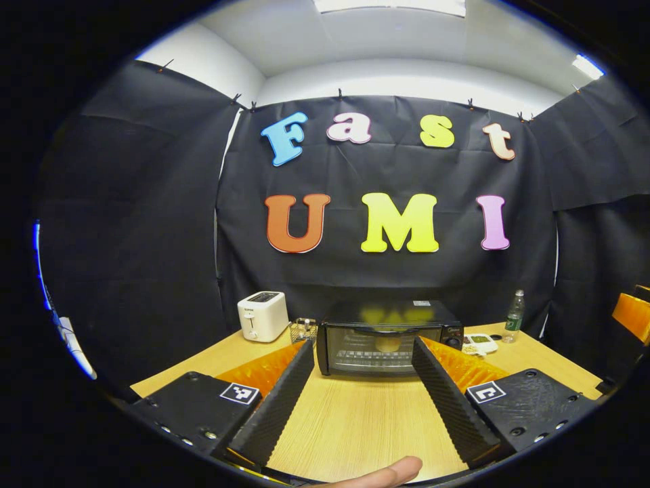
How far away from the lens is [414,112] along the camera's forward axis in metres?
0.830

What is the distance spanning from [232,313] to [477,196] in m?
1.301

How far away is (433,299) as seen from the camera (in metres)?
0.767

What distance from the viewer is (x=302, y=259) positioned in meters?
0.908

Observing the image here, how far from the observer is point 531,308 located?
0.618 metres

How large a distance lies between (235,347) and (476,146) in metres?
1.355

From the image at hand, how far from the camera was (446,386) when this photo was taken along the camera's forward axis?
6.7 centimetres

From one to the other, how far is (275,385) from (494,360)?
63.1cm

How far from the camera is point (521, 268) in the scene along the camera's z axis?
670mm

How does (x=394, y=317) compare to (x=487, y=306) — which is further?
(x=487, y=306)

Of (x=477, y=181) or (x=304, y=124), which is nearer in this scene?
(x=477, y=181)

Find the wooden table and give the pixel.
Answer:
[368, 420]

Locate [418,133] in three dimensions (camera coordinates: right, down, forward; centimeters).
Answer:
(40.8, -59.7, 82.4)

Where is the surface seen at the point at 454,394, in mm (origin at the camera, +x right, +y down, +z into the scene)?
(51, 74, 57)

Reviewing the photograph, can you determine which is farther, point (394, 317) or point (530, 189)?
point (530, 189)

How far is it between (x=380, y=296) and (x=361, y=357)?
42.1cm

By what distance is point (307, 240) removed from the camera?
911mm

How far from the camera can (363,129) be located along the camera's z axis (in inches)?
34.81
